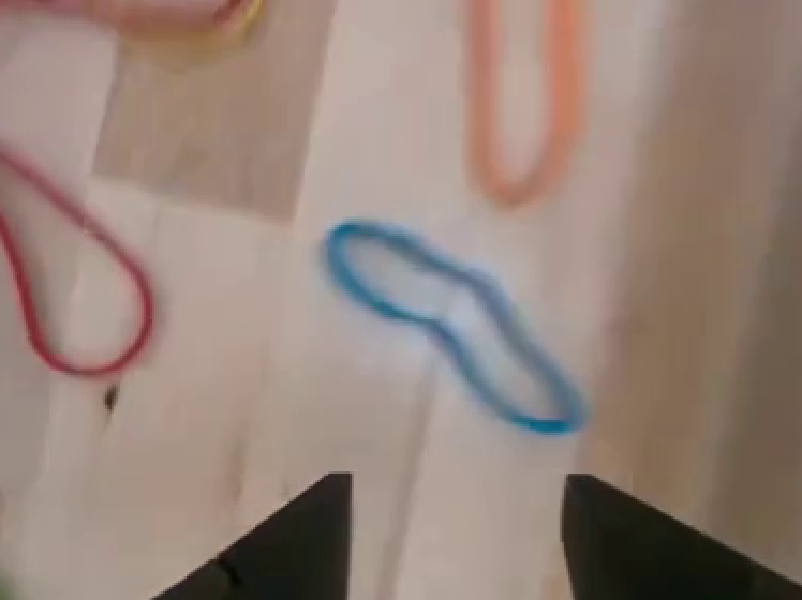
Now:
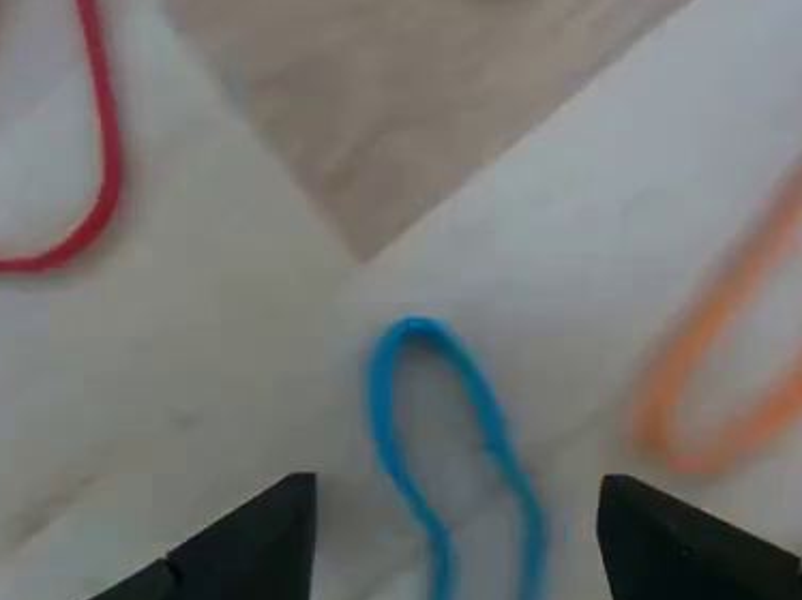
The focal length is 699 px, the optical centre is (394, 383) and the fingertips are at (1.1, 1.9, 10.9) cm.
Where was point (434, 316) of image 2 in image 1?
[343, 217]
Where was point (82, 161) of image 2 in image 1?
[118, 279]
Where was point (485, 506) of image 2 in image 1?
[450, 295]
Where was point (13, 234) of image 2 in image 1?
[116, 342]
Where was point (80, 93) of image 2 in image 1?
[90, 242]
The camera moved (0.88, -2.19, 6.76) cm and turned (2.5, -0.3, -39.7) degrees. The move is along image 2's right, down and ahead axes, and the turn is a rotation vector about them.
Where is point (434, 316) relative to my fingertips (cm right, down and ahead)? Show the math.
Match in image 1: (343, 217)
Lens distortion: small
With the camera's turn undone = (343, 217) rotated by (-2.5, 0.3, 39.7) degrees = (453, 253)
Shift in y = 253 - 316 = -63 px
Pixels from centre = 253 - 383 = -130 px
Depth = (focal length * move down - pixels from centre * move ahead) / shift = (699 * (-2.19) - (-130) * 6.76) / (-63) = (-1530.81 - (-878.8)) / (-63) = -652.01 / (-63) = 10.3 cm
Right of the camera = (x - centre x) * depth / focal length = (434 - 394) * 10.3 / 699 = 0.6 cm
Down from the camera = (y - centre y) * depth / focal length = (316 - 383) * 10.3 / 699 = -1.0 cm
From the fingertips = (right, down, depth) - fingertips = (0.6, -1.0, 10.3) - (1.1, 1.9, 10.9) = (-0.5, -2.9, -0.6) cm
Between the fingers? no
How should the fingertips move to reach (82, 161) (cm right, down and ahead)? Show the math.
Match in image 1: (118, 279)
Lens distortion: small
With the camera's turn undone = (118, 279) rotated by (-2.5, 0.3, 39.7) degrees = (243, 159)
Shift in x = 243 - 82 = 161 px
Pixels from centre = 243 - 394 = -151 px
Depth = (focal length * move right - pixels from centre * move ahead) / shift = (699 * 0.88 - (-151) * 6.76) / 161 = (615.12 - (-1020.76)) / 161 = 1635.88 / 161 = 10.2 cm
Right of the camera = (x - centre x) * depth / focal length = (82 - 394) * 10.2 / 699 = -4.6 cm
Down from the camera = (y - centre y) * depth / focal length = (161 - 383) * 10.2 / 699 = -3.2 cm
From the fingertips = (right, down, depth) - fingertips = (-4.6, -3.2, 10.2) - (1.1, 1.9, 10.9) = (-5.7, -5.1, -0.7) cm
Between the fingers? no
